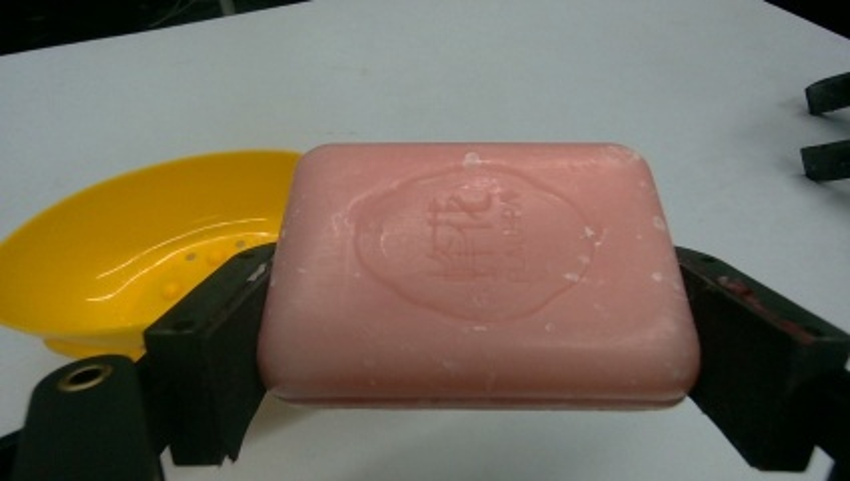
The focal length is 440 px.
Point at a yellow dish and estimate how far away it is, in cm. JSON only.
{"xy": [117, 251], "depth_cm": 17.3}
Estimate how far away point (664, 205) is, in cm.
25.3
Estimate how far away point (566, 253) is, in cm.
7.7
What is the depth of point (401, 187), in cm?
8.4
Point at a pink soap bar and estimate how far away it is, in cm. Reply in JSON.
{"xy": [476, 289], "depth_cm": 7.4}
